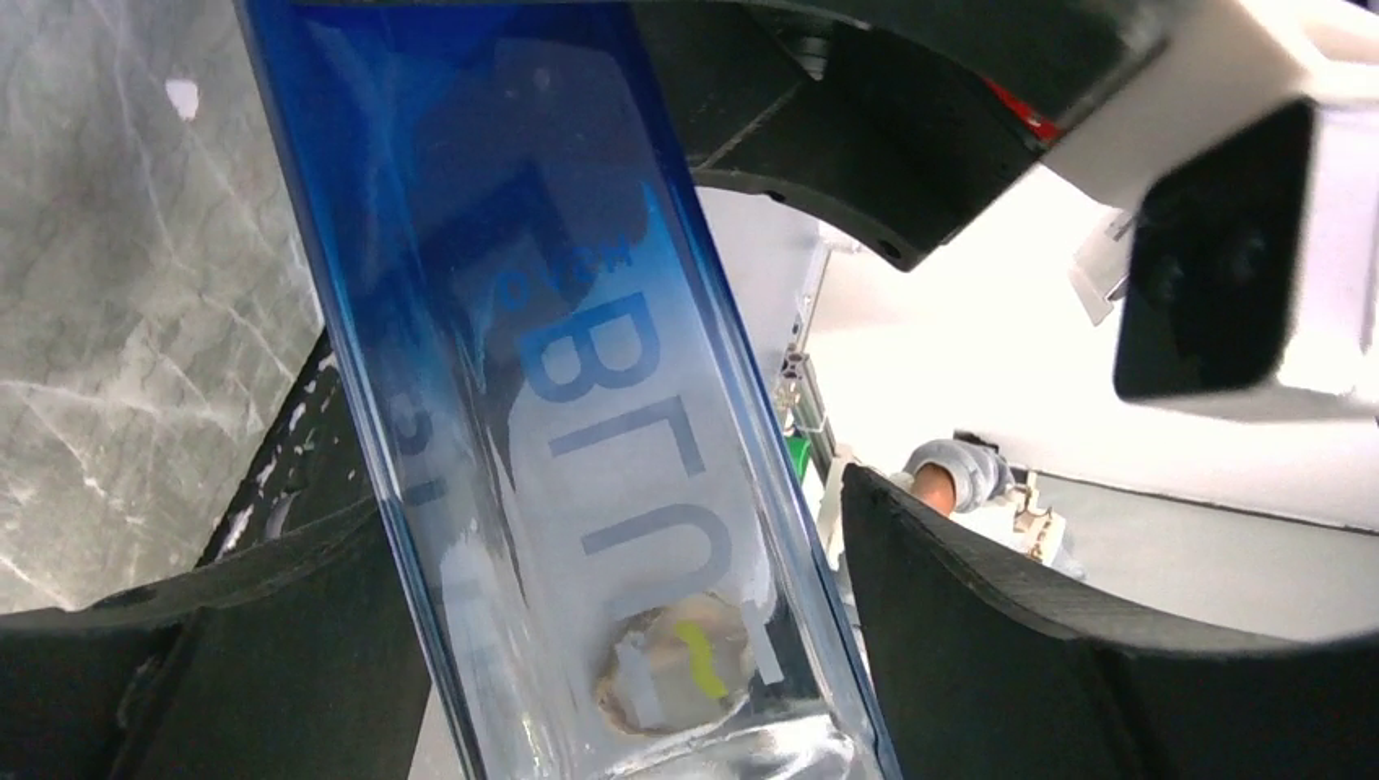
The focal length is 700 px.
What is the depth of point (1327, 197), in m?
0.090
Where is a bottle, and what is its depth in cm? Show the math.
Position in the image: (639, 649)
Edge pixels: (366, 454), (742, 331)
Apparent span = √((742 - 366)² + (454 - 331)²) = 396 px
Real span ≈ 5.7 cm
Distance = focal length · real span / apparent span = 700 · 5.7 / 396 = 10.1 cm
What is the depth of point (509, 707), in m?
0.097
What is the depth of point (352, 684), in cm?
9.4
